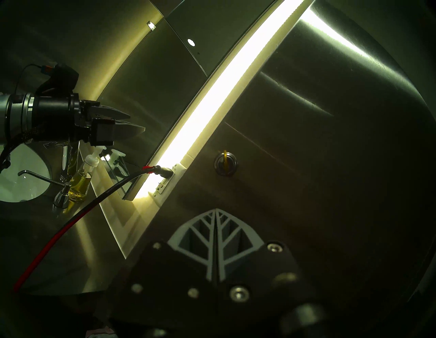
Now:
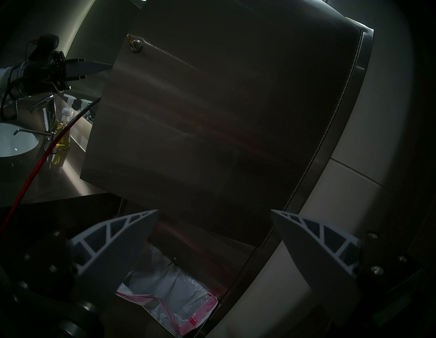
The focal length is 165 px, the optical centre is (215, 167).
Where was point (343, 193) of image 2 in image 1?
out of view
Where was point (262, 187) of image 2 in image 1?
out of view
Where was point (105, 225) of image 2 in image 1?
on the gripper
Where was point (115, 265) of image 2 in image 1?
on the gripper
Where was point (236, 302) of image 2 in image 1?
out of view
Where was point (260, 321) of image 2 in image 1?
out of view
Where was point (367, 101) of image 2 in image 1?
out of view
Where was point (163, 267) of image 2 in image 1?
out of view
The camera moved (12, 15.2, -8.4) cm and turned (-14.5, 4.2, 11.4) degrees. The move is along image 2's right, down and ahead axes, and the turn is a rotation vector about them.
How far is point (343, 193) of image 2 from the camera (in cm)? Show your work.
Same point in image 1: out of view, so can't triangulate
Depth by eye ≈ 27.9 cm
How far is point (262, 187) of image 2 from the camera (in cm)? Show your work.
Same point in image 1: out of view, so can't triangulate
Depth by eye ≈ 30.7 cm
